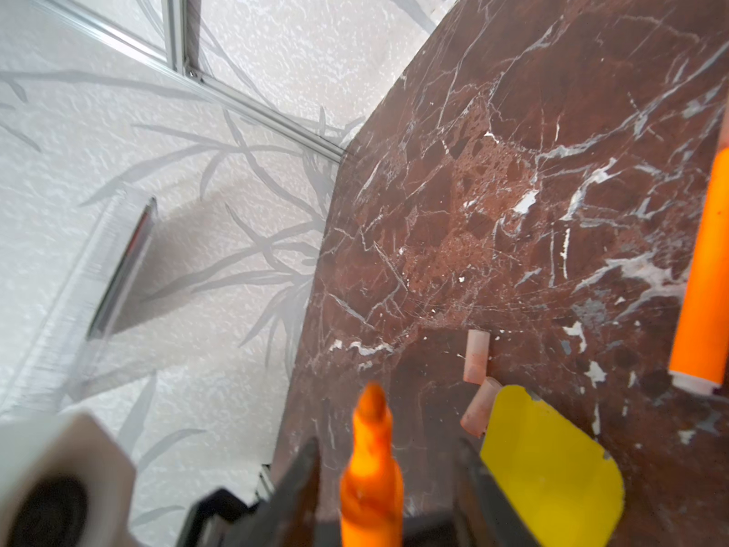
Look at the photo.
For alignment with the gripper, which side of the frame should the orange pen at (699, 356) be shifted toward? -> left
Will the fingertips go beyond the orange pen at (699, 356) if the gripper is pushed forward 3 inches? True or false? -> true
